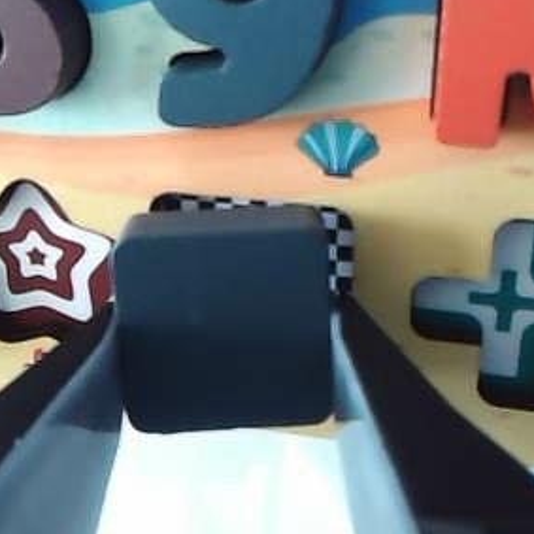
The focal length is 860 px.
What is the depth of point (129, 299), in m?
0.122
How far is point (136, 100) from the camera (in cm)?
13.2
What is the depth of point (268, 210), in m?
0.129
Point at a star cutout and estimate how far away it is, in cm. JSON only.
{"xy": [44, 259], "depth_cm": 15.4}
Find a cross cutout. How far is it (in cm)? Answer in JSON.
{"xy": [523, 308], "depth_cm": 13.9}
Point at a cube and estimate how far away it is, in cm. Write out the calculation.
Position in the image: (225, 316)
Edge pixels: (114, 313), (333, 313)
Size in pixels = 333 - 114 = 219 px
Real size: about 3.1 cm
Distance from the camera = focal length * real size / size in pixels = 860 * 3.1 / 219 = 12.2 cm
